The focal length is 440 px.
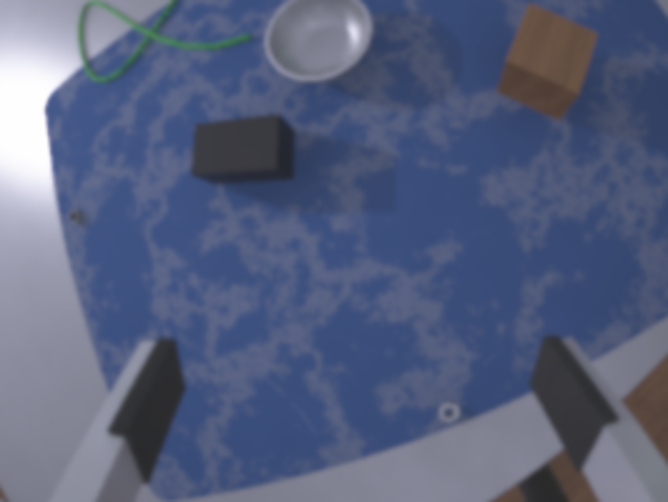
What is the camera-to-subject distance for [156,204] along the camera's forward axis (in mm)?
349

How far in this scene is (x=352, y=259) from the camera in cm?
30.9

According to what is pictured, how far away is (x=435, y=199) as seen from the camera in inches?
11.72

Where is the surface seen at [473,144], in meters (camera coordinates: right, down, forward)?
(0.100, -0.075, 0.293)

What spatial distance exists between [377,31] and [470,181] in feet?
0.463

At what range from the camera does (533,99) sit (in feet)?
0.882

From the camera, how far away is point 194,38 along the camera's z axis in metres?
0.352

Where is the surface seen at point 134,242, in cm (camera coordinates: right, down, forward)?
(-17.4, -0.6, 35.3)

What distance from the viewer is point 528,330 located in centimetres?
27.8

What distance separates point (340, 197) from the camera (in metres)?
0.313

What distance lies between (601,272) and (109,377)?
0.415 meters

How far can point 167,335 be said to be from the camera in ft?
1.117

